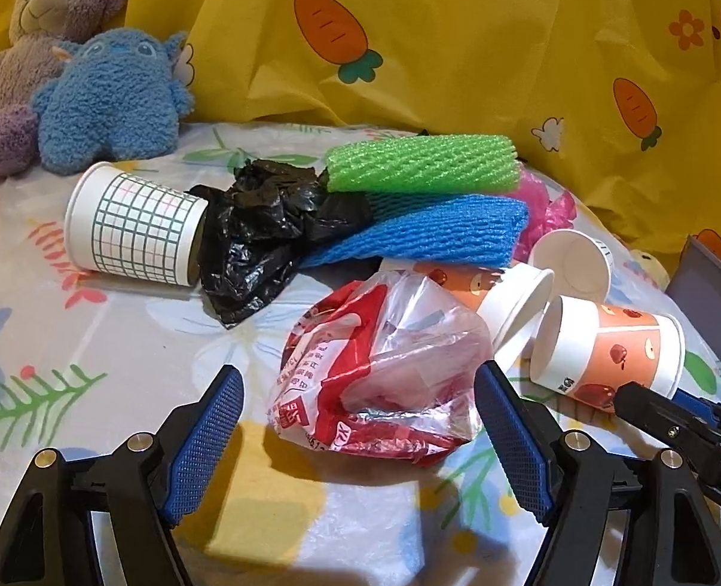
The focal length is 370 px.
(1) How much distance separates the camera from the surface at (391, 452)?
A. 2.6 centimeters B. 23.6 centimeters C. 5.4 centimeters D. 11.3 centimeters
Solution: D. 11.3 centimeters
(2) distance from camera to the surface at (141, 131)?
A. 20.3 centimeters B. 29.7 centimeters
Solution: B. 29.7 centimeters
(3) The surface at (384, 217) further away than the surface at (189, 351)?
A. Yes B. No
Solution: A. Yes
(4) What's the depth of the surface at (345, 519) in this frame?
A. 23.5 centimeters B. 12.1 centimeters
Solution: B. 12.1 centimeters
(5) What's the distance from my viewpoint to the surface at (479, 204)?
A. 4.8 centimeters B. 38.9 centimeters C. 9.6 centimeters D. 19.3 centimeters
Solution: D. 19.3 centimeters
